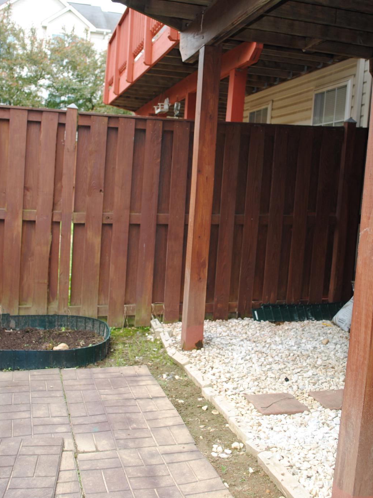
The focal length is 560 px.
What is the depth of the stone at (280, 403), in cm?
332.3
